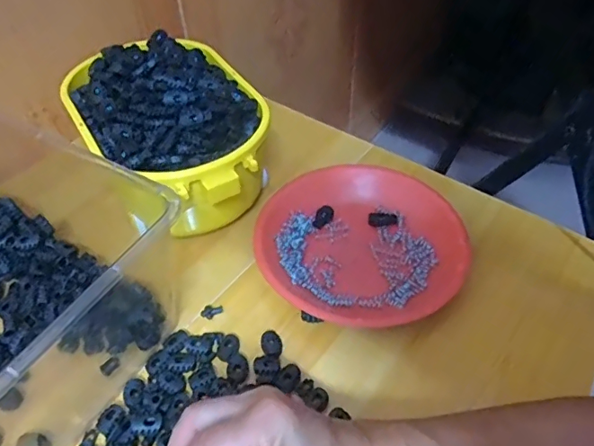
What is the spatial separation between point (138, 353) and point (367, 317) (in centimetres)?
19.3

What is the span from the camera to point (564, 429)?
1.075 feet

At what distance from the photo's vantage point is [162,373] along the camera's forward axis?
1.363 feet

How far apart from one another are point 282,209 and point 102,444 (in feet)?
0.86

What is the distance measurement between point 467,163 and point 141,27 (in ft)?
3.70

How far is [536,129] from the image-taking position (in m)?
1.28

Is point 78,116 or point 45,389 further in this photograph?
point 78,116

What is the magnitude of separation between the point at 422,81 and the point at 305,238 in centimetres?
98.5

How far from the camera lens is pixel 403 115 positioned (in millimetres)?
1514

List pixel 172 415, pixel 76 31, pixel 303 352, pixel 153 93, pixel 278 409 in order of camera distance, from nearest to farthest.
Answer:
1. pixel 278 409
2. pixel 172 415
3. pixel 303 352
4. pixel 153 93
5. pixel 76 31

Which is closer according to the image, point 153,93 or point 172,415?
point 172,415

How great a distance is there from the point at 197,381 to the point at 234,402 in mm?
124

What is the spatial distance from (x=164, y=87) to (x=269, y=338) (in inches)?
9.74

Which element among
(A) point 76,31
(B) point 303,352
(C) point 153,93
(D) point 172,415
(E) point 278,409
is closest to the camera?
(E) point 278,409

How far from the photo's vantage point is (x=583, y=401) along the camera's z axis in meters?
0.34

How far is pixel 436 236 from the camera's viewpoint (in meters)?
0.51

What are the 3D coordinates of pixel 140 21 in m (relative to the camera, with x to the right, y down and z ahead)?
(-0.195, -0.252, 0.643)

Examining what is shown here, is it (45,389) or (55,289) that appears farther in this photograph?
(55,289)

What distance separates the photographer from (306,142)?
63.1 centimetres

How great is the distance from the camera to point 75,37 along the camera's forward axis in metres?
0.59

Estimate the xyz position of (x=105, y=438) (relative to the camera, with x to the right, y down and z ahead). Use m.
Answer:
(-0.141, 0.159, 0.379)

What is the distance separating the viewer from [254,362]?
1.382 feet

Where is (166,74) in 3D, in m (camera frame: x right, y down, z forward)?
(-0.125, -0.143, 0.495)
